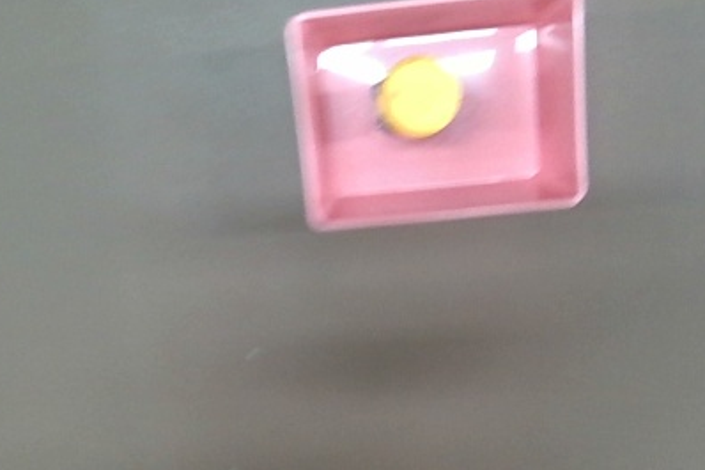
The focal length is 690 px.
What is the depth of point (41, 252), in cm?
44.8
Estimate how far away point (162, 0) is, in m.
0.407
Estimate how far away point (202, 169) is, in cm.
43.1
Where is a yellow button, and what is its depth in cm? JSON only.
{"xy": [420, 98], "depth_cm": 33.6}
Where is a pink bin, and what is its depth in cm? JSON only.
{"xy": [325, 192], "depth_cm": 40.8}
